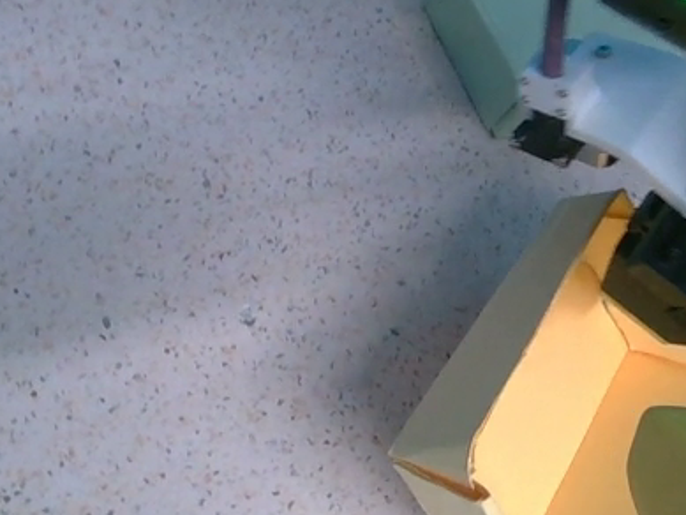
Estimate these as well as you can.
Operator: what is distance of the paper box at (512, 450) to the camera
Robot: 30.4 cm or so.
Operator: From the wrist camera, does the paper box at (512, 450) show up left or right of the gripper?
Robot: That's right.
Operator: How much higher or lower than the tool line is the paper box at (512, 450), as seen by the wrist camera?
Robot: Just 17.0 cm down.
